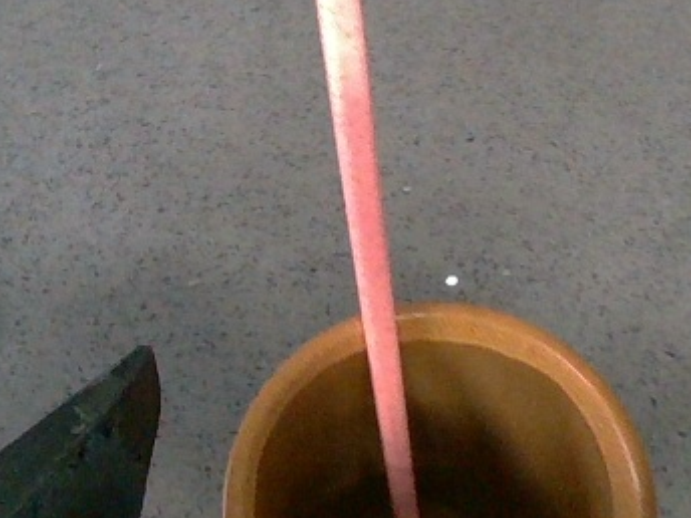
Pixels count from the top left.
Input: How far back from the lens is point <344, 97> (centimeters)?
Output: approximately 14.0 cm
Input: Tell me the distance between the camera and point <217, 211>. (in centimeters)
Output: approximately 35.5 cm
Input: How far from the camera would you say point <627, 37> is (centimeters)?
Output: approximately 40.9 cm
Input: If you measured from the camera, would point <458, 338> or point <7, 324> be closer?
Output: point <458, 338>
Input: Distance, point <344, 97> to point <585, 308> (centimeters)?
Output: approximately 20.9 cm
Input: What's the as-the-crow-flies distance from point <458, 338> to point <627, 37> (centimeters)?
Output: approximately 30.1 cm
Input: For this image, determine the depth of point <585, 308>. (in centimeters)
Output: approximately 31.9 cm
